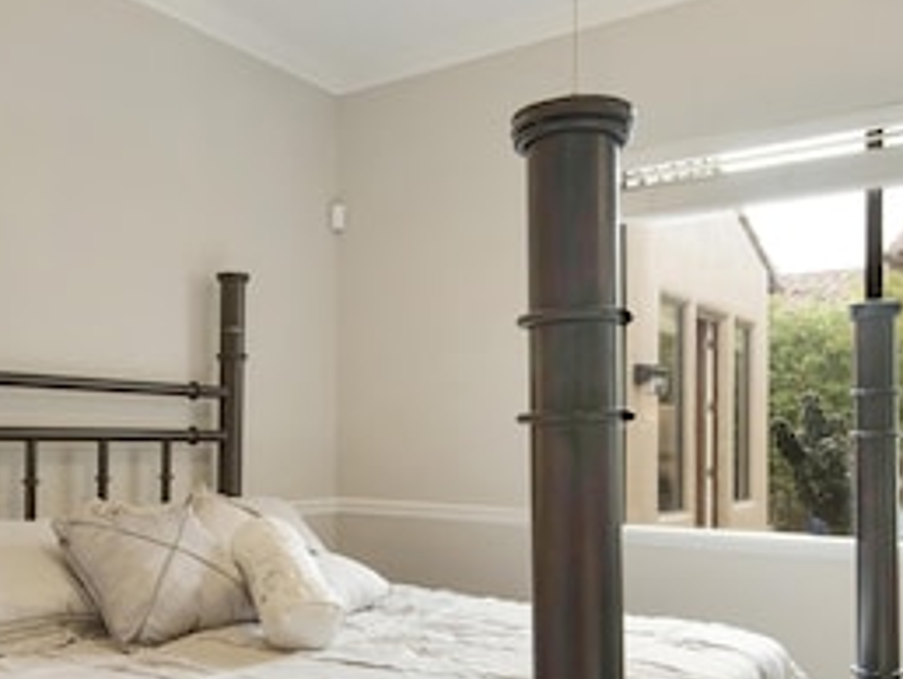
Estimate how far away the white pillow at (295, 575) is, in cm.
225.9
